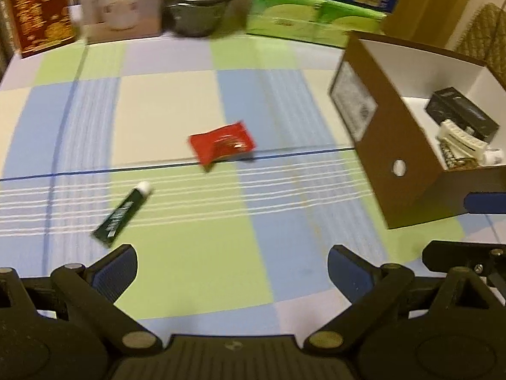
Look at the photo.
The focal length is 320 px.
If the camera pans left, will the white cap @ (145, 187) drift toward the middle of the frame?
yes
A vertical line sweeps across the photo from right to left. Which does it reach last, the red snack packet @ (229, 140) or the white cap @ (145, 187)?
the white cap
